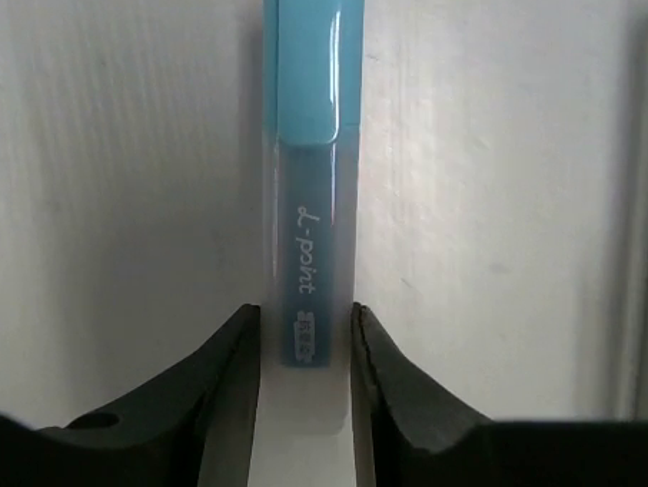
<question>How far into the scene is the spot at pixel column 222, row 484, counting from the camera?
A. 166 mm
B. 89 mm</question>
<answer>B</answer>
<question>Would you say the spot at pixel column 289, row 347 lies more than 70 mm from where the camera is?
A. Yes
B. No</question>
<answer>A</answer>
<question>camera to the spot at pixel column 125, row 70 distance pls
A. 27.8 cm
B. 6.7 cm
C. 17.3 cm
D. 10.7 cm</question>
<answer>C</answer>
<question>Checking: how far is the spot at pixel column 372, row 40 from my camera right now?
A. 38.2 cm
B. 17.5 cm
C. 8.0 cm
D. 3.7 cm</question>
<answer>B</answer>
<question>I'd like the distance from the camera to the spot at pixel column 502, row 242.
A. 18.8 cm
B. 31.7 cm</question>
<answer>A</answer>
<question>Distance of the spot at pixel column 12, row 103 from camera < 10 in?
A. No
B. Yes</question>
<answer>B</answer>
